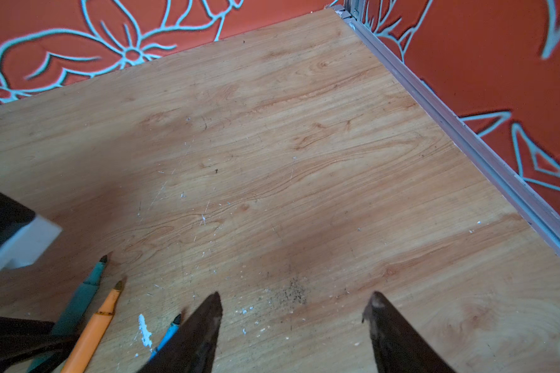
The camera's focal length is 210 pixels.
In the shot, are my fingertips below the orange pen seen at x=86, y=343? no
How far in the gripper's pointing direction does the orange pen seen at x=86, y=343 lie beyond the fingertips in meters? 0.043
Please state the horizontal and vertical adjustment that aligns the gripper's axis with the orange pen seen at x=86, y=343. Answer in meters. left by 0.175; down by 0.108
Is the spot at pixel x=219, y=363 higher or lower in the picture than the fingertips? lower
